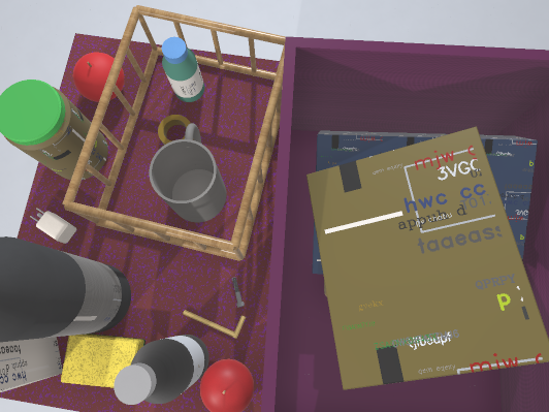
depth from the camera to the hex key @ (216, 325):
619 millimeters
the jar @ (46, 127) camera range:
523 millimeters
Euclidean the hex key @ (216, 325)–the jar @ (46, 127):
311 millimeters
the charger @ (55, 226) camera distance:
621 millimeters
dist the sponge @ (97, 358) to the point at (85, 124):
286 millimeters
